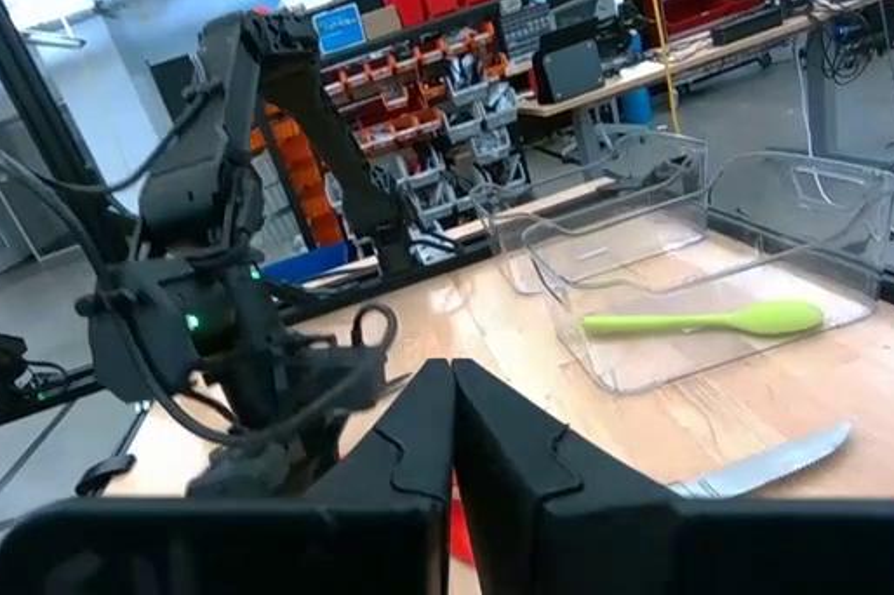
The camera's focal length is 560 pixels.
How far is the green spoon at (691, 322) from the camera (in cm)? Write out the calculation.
Physical span ≈ 18.6 cm
Edge pixels: (585, 329), (823, 315)
Span in the image = √((823 - 585)² + (329 - 315)²) = 238 px
Distance from the camera = focal length × physical span / span in the image = 560 × 18.6 / 238 = 43.8 cm
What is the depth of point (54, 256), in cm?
512.2
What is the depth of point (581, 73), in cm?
224.4
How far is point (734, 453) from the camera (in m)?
0.362
